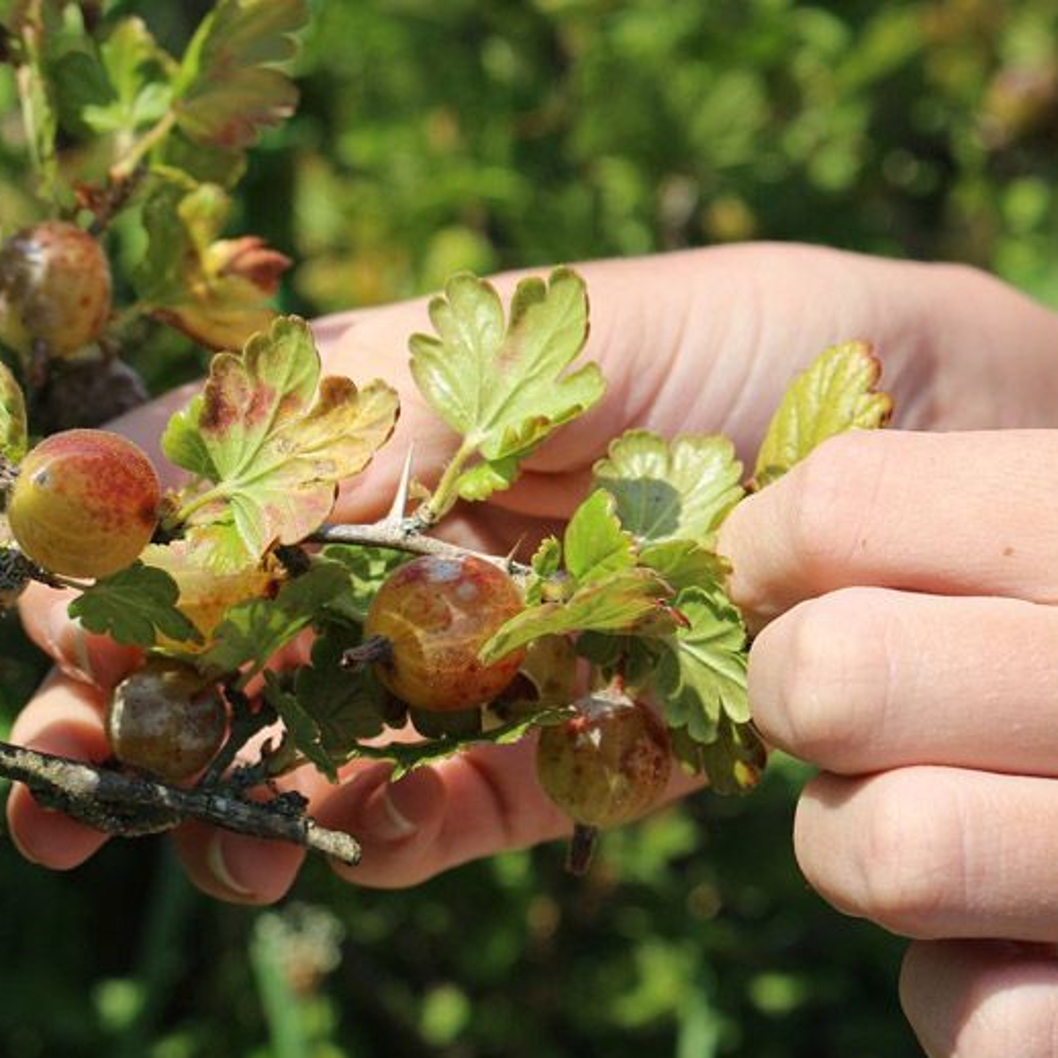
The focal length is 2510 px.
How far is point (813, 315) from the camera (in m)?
0.40
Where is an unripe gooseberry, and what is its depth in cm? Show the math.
Location: (444, 632)
Endpoints: (442, 711), (448, 556)
Size in pixels = √((448 - 442)² + (711 - 556)²) = 155 px
Real size ≈ 1.7 cm
Depth = focal length · real size / size in pixels = 2510 · 1.7 / 155 = 27.5 cm
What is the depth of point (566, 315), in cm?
28.6
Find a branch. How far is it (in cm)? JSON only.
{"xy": [29, 766], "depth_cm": 28.0}
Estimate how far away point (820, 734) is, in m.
0.28
